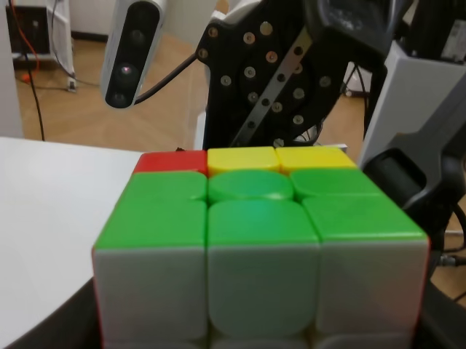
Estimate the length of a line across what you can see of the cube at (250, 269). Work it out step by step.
Actual size ≈ 1.8 cm
Opposite edges: (207, 269), (317, 269)
Size in pixels = 317 − 207 = 110 px
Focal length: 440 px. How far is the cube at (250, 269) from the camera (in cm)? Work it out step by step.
Depth = focal length × actual size ÷ size in pixels = 440 × 1.8 ÷ 110 = 7.2 cm
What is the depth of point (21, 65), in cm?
223.8
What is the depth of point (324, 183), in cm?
9.6
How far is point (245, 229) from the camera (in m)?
0.076
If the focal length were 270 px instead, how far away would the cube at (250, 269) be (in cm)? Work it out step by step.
Depth = focal length × actual size ÷ size in pixels = 270 × 1.8 ÷ 110 = 4.4 cm
